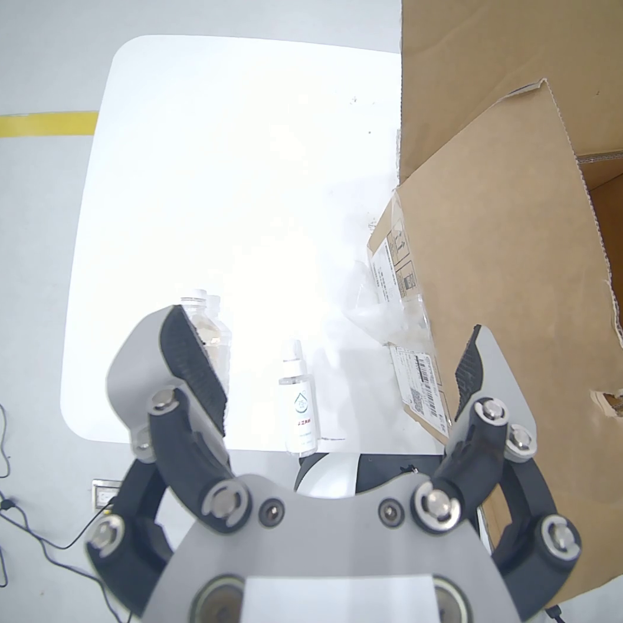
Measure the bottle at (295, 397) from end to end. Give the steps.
Real size ~ 14.1 cm
Edges: (289, 340), (303, 456)
Size in the image = sqrt((303 - 289)**2 + (456 - 340)**2) = 117 px
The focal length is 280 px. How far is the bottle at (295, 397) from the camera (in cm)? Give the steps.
Depth = focal length * real size / size in the image = 280 * 14.1 / 117 = 33.7 cm
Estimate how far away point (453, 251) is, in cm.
19.9
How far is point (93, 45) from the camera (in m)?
0.990
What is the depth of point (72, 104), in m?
0.974
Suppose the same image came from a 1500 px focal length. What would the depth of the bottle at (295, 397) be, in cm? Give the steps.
Depth = focal length * real size / size in the image = 1500 * 14.1 / 117 = 180.8 cm
